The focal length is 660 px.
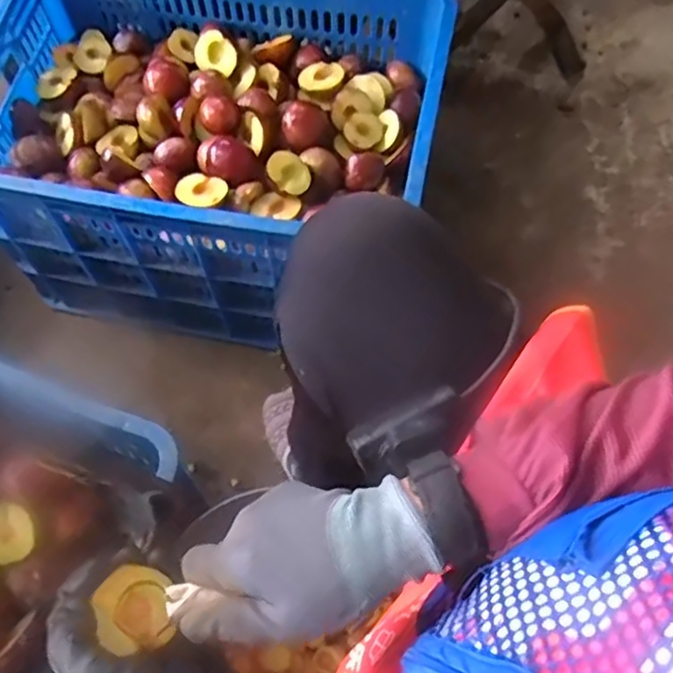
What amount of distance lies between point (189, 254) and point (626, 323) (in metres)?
0.623

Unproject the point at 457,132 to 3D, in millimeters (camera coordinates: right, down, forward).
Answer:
(192, -323, 1090)

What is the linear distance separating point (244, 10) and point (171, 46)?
0.106 meters

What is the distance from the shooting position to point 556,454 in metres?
0.323

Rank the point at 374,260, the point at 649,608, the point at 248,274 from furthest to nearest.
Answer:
1. the point at 248,274
2. the point at 374,260
3. the point at 649,608

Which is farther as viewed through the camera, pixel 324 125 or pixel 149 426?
pixel 324 125

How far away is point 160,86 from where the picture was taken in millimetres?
840

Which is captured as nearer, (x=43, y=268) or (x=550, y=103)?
(x=43, y=268)

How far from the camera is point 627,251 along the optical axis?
96.6 cm

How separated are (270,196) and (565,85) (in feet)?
2.054

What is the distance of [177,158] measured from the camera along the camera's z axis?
31.62 inches

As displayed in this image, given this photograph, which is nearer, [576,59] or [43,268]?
[43,268]

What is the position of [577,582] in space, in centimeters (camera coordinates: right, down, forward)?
(9.6, 9.8, 26.1)

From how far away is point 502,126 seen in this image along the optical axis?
1.110m

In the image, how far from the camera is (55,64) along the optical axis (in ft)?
2.894

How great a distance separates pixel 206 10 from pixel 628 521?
831 mm

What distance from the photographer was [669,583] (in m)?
0.233

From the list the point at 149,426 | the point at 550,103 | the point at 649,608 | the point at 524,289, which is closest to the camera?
the point at 649,608

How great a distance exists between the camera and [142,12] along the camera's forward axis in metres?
0.891

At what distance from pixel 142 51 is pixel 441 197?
0.480m

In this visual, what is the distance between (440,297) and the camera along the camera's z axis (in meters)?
0.450

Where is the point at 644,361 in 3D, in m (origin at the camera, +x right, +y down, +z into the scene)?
(0.436, 0.038, 0.958)

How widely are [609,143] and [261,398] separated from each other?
691 millimetres
